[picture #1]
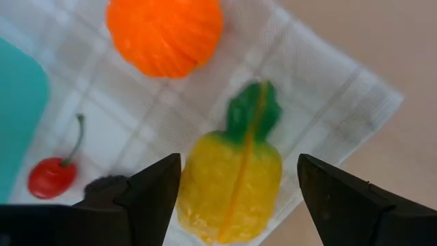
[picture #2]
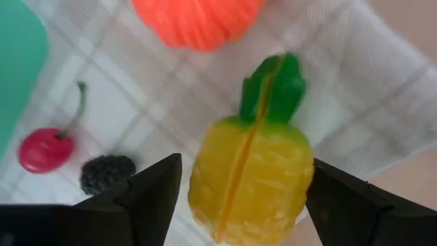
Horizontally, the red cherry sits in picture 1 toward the left.
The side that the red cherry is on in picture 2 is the left.
